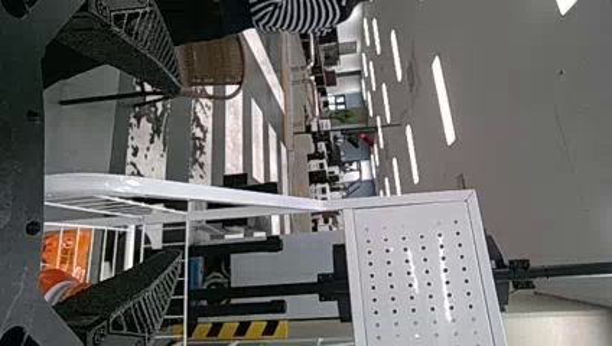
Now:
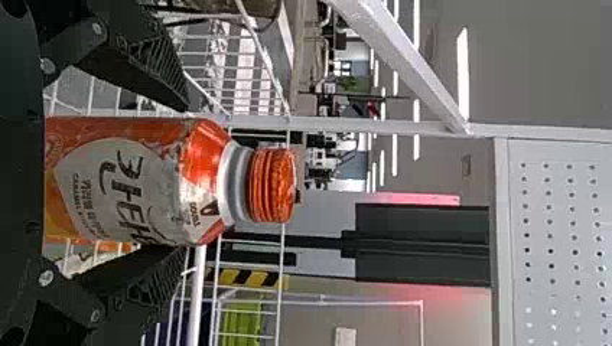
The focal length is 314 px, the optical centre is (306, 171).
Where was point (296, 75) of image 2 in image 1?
[290, 117]
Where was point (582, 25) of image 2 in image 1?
[534, 44]
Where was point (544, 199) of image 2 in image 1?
[385, 256]
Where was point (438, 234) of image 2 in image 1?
hidden
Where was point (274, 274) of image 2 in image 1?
[274, 322]
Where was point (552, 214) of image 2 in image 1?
[391, 266]
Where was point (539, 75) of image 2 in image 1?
[508, 93]
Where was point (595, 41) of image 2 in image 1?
[548, 58]
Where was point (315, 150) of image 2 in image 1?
[318, 186]
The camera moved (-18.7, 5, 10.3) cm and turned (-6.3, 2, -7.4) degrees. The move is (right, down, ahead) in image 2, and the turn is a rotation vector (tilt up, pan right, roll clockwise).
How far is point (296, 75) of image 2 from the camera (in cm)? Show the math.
In image 1: (290, 117)
Lens distortion: small
Without the rotation = (290, 117) rotated by (6.3, -2, 7.4) degrees = (288, 78)
Shift in x = 288 - 296 = -8 px, too small to triangulate
Depth ≈ 622.1 cm
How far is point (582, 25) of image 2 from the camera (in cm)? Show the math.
In image 1: (534, 44)
Lens distortion: small
Without the rotation = (534, 44) rotated by (6.3, -2, 7.4) degrees = (545, 37)
Shift in x = 545 - 582 = -37 px
Pixels from centre = 545 - 306 = 239 px
Depth = (focal length × move right - pixels from centre × move ahead) / shift = (314 × (-18.7) - 239 × 10.3) / (-37) = (-5871.8 - 2461.7) / (-37) = -8333.5 / (-37) = 225.2 cm
